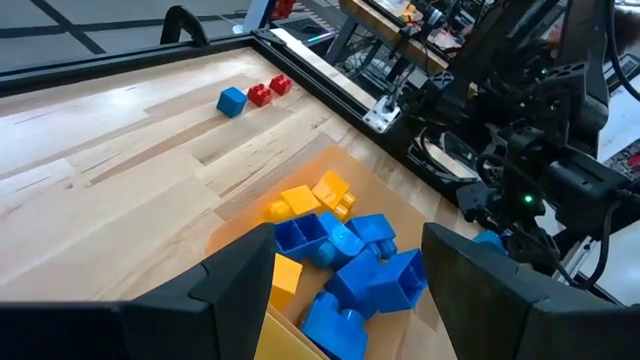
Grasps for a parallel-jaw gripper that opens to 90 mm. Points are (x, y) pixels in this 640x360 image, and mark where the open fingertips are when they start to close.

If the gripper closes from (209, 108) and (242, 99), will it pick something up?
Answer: Yes

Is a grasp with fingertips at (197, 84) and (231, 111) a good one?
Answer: No

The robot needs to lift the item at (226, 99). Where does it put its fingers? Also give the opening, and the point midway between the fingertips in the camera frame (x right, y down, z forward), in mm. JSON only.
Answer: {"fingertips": [[214, 93], [249, 120]], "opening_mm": 69, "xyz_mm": [-139, -118, 498]}

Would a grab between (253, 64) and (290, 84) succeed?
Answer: No

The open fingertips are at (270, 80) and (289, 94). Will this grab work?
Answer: Yes

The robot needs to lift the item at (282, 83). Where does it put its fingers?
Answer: [[261, 75], [297, 97]]

